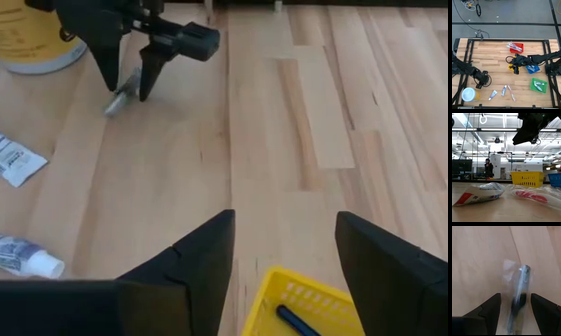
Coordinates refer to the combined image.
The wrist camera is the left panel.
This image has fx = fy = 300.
On which side, left or right, of the fingers is the yellow tray near (305, 303)?
(A) left (B) right

B

What depth would a depth sensor at the camera report for the yellow tray near (305, 303)?
(A) 370 millimetres (B) 232 millimetres (C) 938 millimetres (D) 589 millimetres

B

How much do I need to move up or down, in my own frame, to center the gripper on the yellow tray near (305, 303)?
(A) up: 123 millimetres (B) down: 123 millimetres

B

